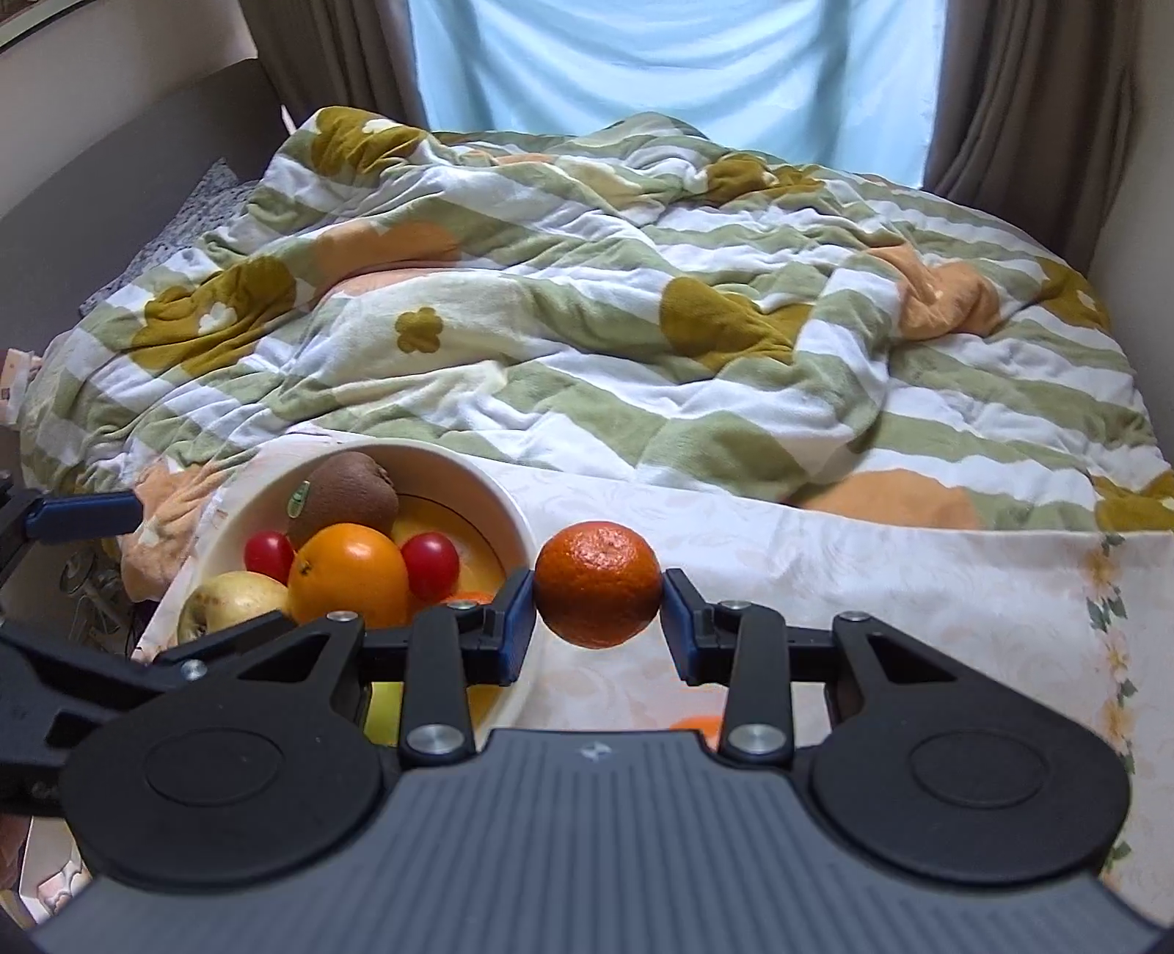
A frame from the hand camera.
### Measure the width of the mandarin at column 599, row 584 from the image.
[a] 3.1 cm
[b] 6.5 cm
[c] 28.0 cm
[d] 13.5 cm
[a] 3.1 cm

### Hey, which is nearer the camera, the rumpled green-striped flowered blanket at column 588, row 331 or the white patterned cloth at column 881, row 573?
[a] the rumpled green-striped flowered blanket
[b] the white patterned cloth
[b] the white patterned cloth

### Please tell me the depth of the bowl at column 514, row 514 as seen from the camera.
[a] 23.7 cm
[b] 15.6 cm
[a] 23.7 cm

